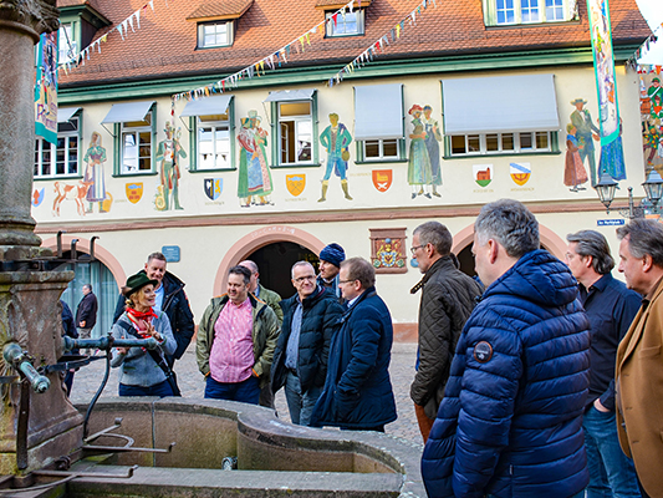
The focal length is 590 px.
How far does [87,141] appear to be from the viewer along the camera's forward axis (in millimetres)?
14519

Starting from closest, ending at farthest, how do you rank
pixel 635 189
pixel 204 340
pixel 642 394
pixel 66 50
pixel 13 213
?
pixel 642 394
pixel 13 213
pixel 204 340
pixel 635 189
pixel 66 50

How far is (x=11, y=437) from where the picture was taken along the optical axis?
2621 mm

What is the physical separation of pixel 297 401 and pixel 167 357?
109 centimetres

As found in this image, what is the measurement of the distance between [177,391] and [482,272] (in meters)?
2.92

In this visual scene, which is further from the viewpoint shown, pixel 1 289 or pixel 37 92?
pixel 37 92

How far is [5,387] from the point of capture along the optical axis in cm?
266

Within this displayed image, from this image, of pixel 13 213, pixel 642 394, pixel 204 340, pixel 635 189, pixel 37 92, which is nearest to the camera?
pixel 642 394

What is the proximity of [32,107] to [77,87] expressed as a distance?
12644 mm

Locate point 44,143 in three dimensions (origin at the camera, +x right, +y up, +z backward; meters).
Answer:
(-7.31, 2.68, -15.04)

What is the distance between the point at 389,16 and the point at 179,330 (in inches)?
460

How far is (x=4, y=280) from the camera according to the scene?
8.70ft

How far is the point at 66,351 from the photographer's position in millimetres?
3059

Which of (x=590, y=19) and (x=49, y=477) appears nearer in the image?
(x=49, y=477)

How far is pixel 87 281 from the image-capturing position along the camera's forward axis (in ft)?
50.3

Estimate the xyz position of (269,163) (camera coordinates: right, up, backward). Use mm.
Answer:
(-1444, 1977, -13780)

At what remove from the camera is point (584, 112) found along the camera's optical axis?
13118 mm

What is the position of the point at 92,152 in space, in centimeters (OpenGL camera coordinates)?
(-583, 235, -1444)

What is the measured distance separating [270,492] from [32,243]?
71.0 inches

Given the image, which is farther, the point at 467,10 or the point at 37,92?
the point at 467,10

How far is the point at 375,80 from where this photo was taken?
44.5 feet

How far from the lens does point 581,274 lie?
11.2ft

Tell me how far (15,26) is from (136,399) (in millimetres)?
2265
